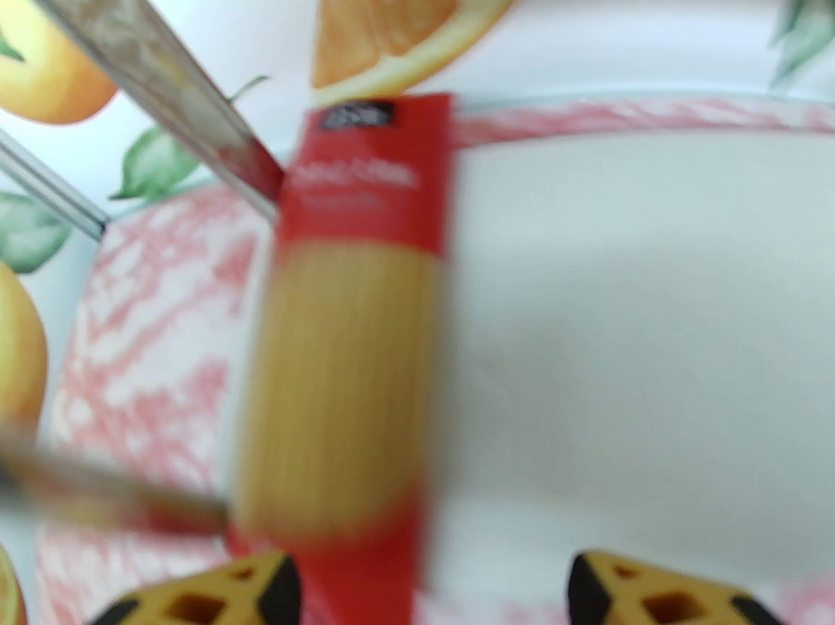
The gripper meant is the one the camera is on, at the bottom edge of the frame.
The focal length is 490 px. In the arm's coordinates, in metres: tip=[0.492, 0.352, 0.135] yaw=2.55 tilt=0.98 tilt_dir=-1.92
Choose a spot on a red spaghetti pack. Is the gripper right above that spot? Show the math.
Red spaghetti pack: pixel (347, 360)
Spot straight below the gripper: (510, 580)
Offset right in the picture ≈ -0.045 m
Offset up in the picture ≈ 0.074 m
Picture right, in the arm's axes = (cos(yaw), sin(yaw)) = (cos(2.55), sin(2.55)) = (-0.830, 0.558)
Picture up, in the arm's axes = (-sin(yaw), cos(yaw)) = (-0.558, -0.830)
Move = offset right × picture right + offset up × picture up = -0.045 × (-0.830, 0.558) + 0.074 × (-0.558, -0.830) = (-0.004, -0.087) m
Target = tip + move = (0.492, 0.352) + (-0.004, -0.087) = (0.488, 0.265) m
Length of the move = √((-0.004)² + (-0.087)²) = 0.087 m
Lined up (within 0.02 m)? 0.087 ≥ 0.02, so no
